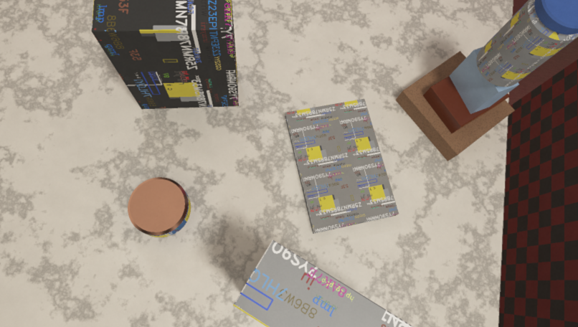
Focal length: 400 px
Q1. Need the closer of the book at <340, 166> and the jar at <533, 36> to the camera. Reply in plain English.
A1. Comparing the book at <340, 166> with the jar at <533, 36>, the nearer to the camera is the jar.

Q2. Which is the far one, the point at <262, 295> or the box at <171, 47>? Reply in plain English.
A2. Between the point at <262, 295> and the box at <171, 47>, the one lying at greater depth is the box at <171, 47>.

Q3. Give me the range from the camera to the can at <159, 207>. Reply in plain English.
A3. The distance from the camera to the can at <159, 207> is 56.5 centimetres.

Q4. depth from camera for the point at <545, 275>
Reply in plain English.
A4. The depth of the point at <545, 275> is 86.1 centimetres.

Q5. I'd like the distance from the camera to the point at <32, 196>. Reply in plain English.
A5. The z-distance from the camera to the point at <32, 196> is 58.8 centimetres.

